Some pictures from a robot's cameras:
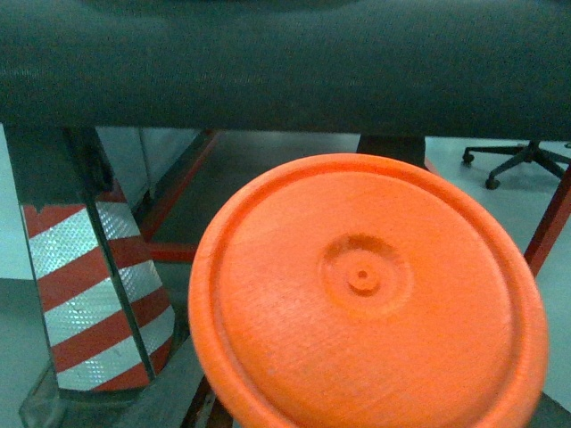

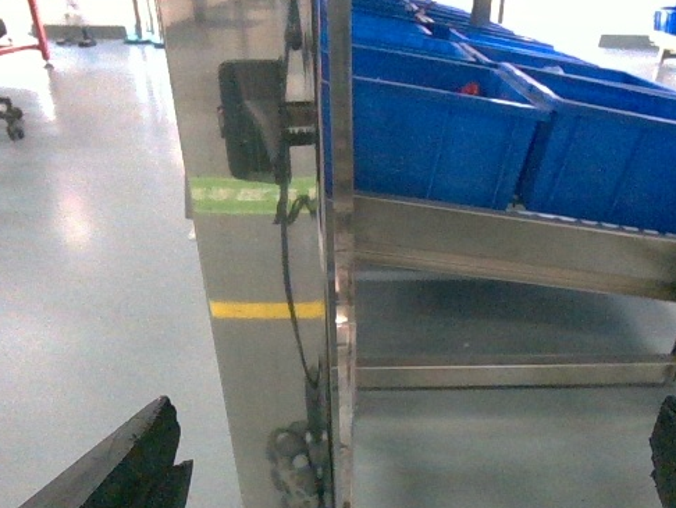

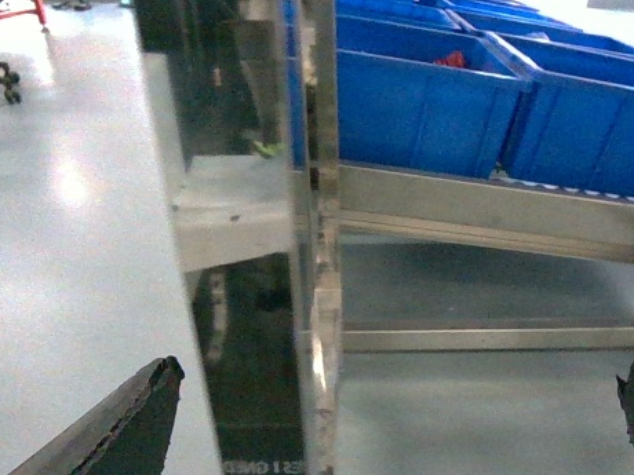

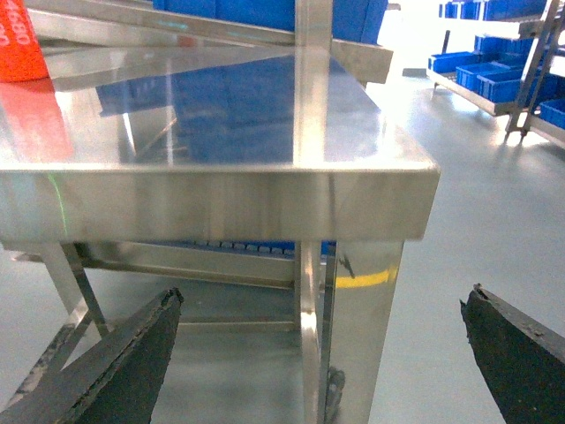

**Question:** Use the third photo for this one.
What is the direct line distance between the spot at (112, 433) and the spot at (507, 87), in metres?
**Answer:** 0.811

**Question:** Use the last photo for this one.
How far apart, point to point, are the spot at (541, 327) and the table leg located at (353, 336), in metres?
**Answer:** 0.168

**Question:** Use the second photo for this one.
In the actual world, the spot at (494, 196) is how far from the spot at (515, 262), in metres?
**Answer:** 0.106

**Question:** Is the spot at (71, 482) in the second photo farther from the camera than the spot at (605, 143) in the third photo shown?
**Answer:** No

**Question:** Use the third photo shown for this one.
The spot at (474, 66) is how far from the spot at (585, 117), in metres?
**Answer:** 0.288

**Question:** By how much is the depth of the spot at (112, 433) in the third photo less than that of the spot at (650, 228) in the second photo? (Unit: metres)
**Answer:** 0.817

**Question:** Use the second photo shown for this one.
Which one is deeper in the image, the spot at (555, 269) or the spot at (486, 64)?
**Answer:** spot at (486, 64)

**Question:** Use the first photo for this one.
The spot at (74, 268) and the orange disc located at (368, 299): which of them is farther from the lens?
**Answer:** spot at (74, 268)

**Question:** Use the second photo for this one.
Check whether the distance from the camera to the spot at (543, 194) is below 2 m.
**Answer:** Yes

